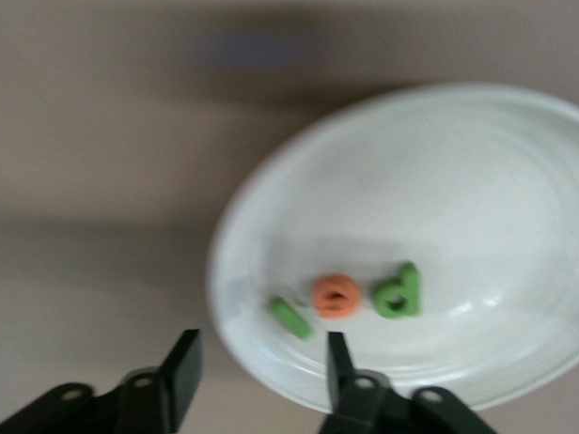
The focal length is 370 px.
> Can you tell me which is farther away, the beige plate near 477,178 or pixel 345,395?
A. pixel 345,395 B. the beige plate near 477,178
B
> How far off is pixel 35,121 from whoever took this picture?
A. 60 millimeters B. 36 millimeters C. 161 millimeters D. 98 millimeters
C
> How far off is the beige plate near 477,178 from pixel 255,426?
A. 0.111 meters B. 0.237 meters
B
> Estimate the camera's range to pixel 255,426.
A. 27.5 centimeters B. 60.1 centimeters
A
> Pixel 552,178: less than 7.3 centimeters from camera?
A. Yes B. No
B
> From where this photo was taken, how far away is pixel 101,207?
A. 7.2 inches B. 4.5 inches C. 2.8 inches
A
